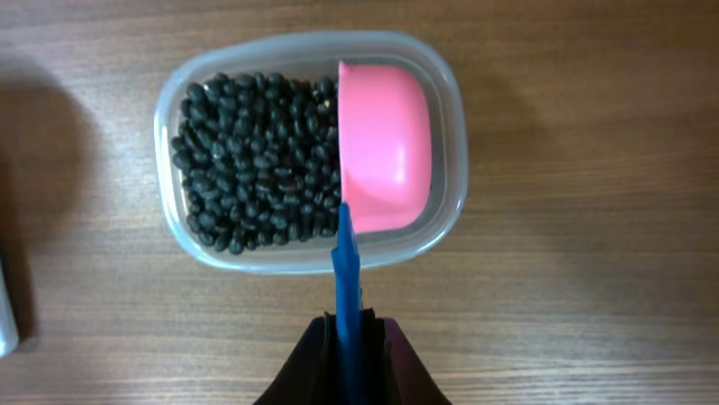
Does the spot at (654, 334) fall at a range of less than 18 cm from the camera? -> No
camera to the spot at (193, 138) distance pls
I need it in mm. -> ~192 mm
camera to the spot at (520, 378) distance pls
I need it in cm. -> ~26.0 cm
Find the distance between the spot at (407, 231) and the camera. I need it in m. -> ~0.193 m
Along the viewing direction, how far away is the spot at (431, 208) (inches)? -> ~7.5 in
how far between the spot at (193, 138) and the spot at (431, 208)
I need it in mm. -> ~131 mm
